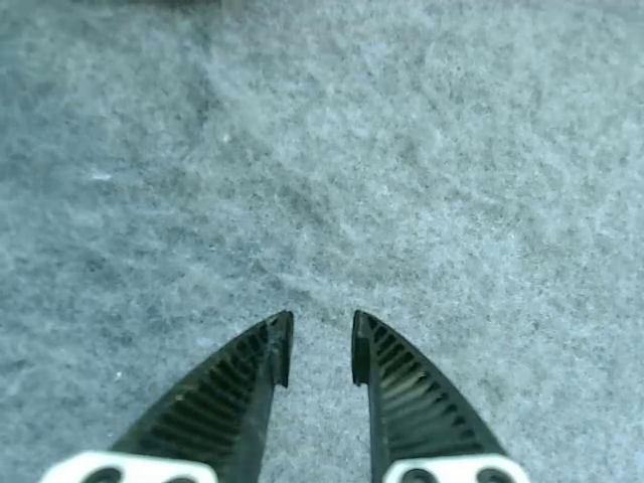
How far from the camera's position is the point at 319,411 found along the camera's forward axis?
5.45 inches

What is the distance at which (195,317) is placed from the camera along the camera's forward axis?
131 millimetres

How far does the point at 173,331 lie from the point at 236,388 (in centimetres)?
4.4

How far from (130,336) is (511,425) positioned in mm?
126

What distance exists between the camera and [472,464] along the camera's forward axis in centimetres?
7.4

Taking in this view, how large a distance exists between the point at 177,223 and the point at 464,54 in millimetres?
124

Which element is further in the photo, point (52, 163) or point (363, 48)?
point (363, 48)

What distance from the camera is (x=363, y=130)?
0.16m

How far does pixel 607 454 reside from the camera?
6.46 inches

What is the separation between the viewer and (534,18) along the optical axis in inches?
7.40

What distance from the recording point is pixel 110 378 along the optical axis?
12.3 cm

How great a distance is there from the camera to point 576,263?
0.571 ft

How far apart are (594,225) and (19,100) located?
0.20 meters

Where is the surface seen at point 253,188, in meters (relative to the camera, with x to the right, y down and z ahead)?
(-0.025, -0.017, 0.142)

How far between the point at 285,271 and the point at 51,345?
0.07m

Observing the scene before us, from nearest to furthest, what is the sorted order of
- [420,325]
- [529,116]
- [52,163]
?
[52,163] → [420,325] → [529,116]

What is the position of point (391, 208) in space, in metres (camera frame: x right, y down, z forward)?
(0.020, -0.011, 0.154)

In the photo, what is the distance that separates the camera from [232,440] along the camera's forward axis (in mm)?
82

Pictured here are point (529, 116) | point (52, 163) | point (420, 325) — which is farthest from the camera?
point (529, 116)

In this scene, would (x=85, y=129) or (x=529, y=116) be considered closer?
(x=85, y=129)

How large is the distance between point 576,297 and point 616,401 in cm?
4.1

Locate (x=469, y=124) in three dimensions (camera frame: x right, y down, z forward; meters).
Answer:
(0.051, -0.044, 0.170)

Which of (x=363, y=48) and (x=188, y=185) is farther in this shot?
(x=363, y=48)
